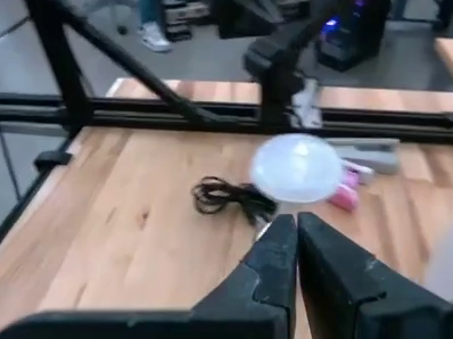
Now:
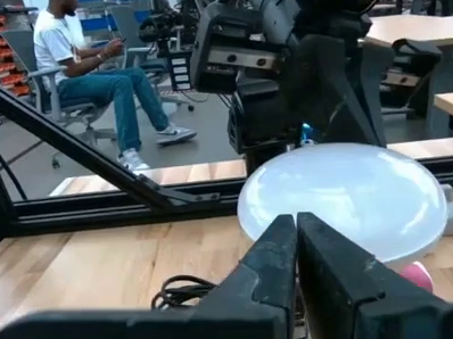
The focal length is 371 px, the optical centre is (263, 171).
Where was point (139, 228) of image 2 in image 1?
[178, 133]
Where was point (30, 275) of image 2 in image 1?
[110, 157]
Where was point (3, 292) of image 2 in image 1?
[96, 167]
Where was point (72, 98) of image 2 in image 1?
out of view
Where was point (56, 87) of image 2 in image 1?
out of view
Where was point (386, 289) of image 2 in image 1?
on the gripper
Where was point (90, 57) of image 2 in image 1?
out of view
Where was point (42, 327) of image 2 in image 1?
on the gripper
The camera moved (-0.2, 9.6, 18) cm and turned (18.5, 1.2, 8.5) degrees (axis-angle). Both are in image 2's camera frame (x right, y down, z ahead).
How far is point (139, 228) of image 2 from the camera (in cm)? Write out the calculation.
In image 1: (178, 133)
Lens distortion: small
With the camera's turn undone = (178, 133) rotated by (-18.5, -1.2, -8.5) degrees = (172, 268)
Shift in y = 268 − 228 = 40 px
Pixels from centre = 268 − 171 = 97 px
Depth = (focal length × move down − pixels from centre × move ahead) ÷ shift = (371 × 9.6 − 97 × 18) ÷ 40 = (3561.6 − 1746) ÷ 40 = 1815.6 ÷ 40 = 45.4 cm
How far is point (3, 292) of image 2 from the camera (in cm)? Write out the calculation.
In image 1: (96, 167)
Lens distortion: small
With the camera's turn undone = (96, 167) rotated by (-18.5, -1.2, -8.5) degrees = (86, 319)
Shift in x = 86 − 3 = 83 px
Pixels from centre = 86 − 263 = -177 px
Depth = (focal length × move right − pixels from centre × move ahead) ÷ shift = (371 × (-0.2) − (-177) × 18) ÷ 83 = (-74.2 − (-3186)) ÷ 83 = 3111.8 ÷ 83 = 37.5 cm
